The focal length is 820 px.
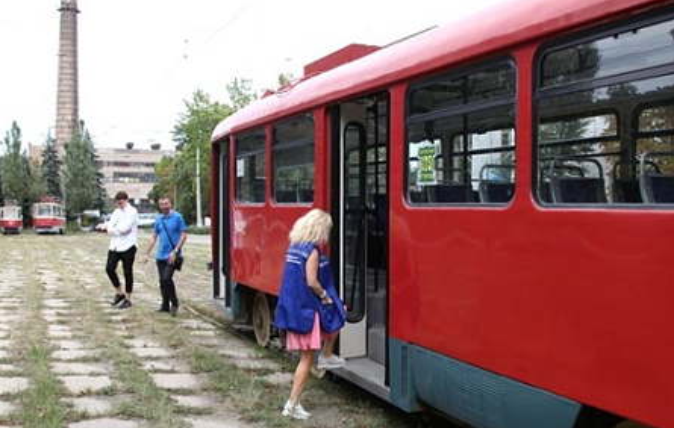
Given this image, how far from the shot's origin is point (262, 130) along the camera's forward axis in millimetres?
8691

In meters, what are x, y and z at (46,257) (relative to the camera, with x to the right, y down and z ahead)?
(-8.95, 1.36, 25.29)

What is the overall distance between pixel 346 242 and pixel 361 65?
1.50m

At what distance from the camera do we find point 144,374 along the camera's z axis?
24.0ft

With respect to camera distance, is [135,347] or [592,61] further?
[135,347]

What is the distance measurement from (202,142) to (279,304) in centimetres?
4450

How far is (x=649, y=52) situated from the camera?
3405mm

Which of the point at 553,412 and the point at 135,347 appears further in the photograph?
the point at 135,347

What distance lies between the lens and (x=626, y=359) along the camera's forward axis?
3362 mm

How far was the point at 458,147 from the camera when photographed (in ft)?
15.8

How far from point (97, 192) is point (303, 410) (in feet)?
249

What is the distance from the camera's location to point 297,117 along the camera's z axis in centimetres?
757

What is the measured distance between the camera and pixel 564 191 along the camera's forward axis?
3.86m

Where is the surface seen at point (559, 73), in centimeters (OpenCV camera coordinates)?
(106, -67, 390)

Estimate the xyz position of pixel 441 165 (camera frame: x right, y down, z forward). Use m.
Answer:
(0.64, -0.30, 5.03)

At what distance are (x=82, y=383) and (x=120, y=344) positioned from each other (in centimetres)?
198

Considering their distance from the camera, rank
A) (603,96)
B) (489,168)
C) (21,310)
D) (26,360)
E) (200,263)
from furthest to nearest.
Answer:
(200,263), (21,310), (26,360), (489,168), (603,96)

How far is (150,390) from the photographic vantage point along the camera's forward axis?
6.67m

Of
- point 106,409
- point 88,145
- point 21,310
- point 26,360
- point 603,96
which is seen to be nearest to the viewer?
point 603,96

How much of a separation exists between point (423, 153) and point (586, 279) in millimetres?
1806

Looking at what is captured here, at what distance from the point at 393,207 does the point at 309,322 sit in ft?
3.33

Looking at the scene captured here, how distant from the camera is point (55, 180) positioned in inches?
3128

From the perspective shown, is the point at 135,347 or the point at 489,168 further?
the point at 135,347
